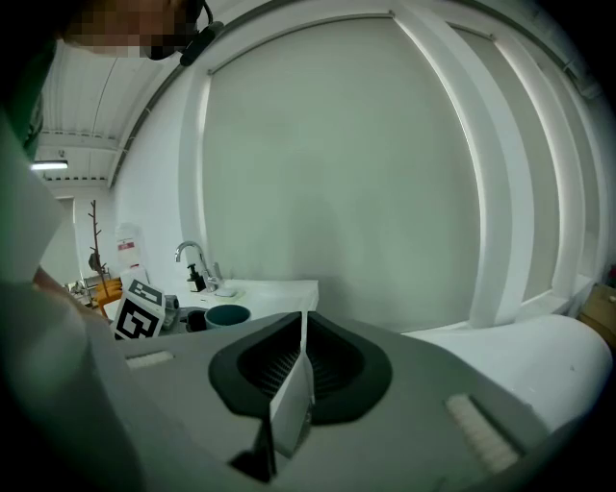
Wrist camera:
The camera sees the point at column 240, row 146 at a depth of 26.7 inches.
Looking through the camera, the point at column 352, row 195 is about 21.9 inches away.
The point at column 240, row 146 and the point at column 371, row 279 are 37.3 inches apart.
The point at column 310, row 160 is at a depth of 23.1 inches.
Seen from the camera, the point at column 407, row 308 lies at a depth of 21.1 inches.
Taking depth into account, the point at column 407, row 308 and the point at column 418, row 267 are 7.6 inches apart.
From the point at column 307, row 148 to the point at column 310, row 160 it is 2.5 inches.
